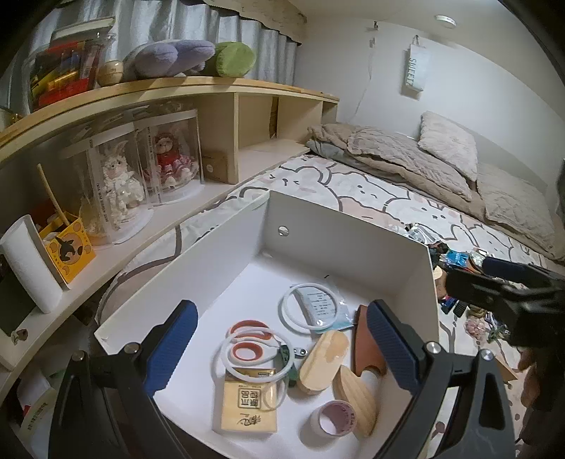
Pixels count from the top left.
> Which one's nearer, the spot at (408, 226) or the spot at (255, 285)? Reply in plain English.
The spot at (255, 285) is closer.
> Depth reading at the white open box near (339, 230) (cm)? Reply in plain English.
Around 32 cm.
> So how far away from us is the yellow packet near (249, 406) in this picture (cm)? Reply in plain English.
It's roughly 17 cm from the lens.
> In this picture, how far from the camera is the tape roll near (334, 418) (cm)? Reply in plain English.
Close to 17 cm.
> So is the spot at (154, 199) further from the camera than 59 cm, would you say? True or false?
False.
> Which is closer to the camera if you compare the spot at (211, 67) and the spot at (373, 97)? Reply in plain English.
The spot at (211, 67), it seems.
> how far is the spot at (154, 199) from the yellow packet near (249, 406) in real life
Report lengths in cm. Reply in plain English.
I get 46 cm.
> How far off is the spot at (121, 97) from whoever took this picture (cm)? Reply in plain English.
Depth: 20 cm.
